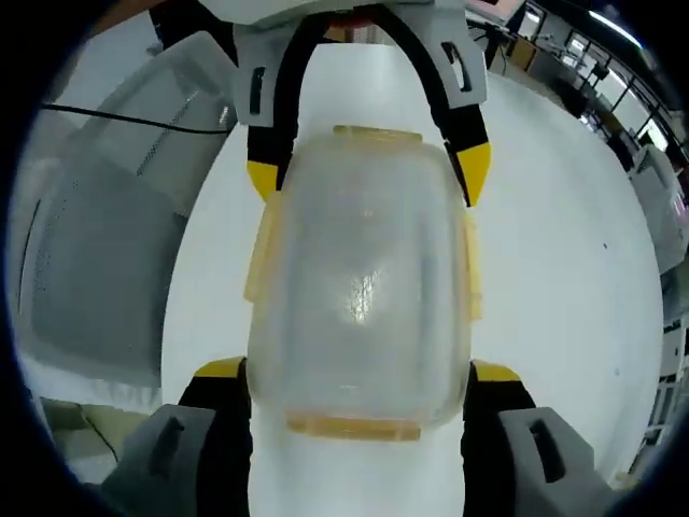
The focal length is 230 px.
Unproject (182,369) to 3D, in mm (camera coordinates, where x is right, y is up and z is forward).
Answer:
(-154, -98, 147)

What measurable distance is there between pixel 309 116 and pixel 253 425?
0.335m

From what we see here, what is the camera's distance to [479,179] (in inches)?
4.09

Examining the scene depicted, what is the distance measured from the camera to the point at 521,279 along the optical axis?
178 mm

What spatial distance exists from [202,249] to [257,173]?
115mm

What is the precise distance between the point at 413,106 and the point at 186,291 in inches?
13.93

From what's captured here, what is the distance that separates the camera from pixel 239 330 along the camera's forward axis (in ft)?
0.532

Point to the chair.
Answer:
(96, 217)

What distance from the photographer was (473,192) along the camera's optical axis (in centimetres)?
11.1

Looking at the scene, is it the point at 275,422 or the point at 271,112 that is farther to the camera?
the point at 275,422

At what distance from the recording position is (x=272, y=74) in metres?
0.078

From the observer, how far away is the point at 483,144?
0.091 m

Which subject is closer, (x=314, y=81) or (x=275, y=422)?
(x=275, y=422)

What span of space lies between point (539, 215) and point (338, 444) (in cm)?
31.7

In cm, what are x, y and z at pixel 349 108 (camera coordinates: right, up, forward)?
(-0.4, 20.2, 24.8)

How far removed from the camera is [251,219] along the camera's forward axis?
0.635 feet

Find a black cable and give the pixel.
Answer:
(155,124)

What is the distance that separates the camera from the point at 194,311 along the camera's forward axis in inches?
6.50

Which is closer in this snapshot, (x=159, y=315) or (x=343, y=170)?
(x=343, y=170)
